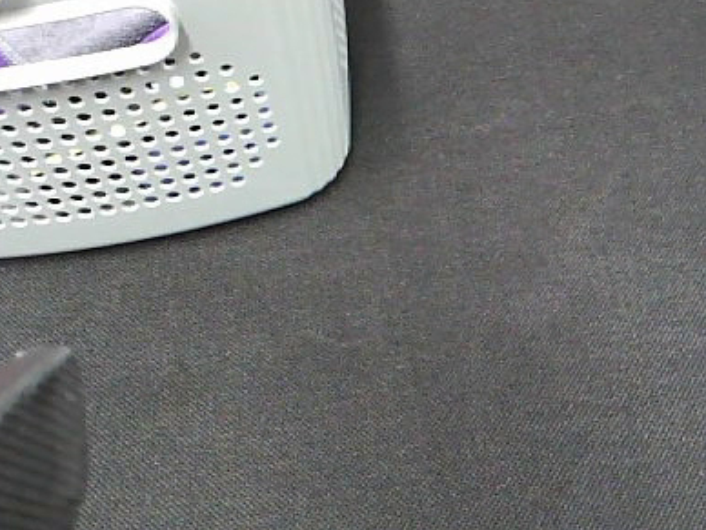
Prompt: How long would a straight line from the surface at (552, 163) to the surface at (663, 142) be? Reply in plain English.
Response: Looks like 5.6 centimetres.

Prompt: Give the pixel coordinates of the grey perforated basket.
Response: (93, 84)

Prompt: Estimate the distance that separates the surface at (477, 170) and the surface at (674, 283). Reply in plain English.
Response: 10.7 centimetres

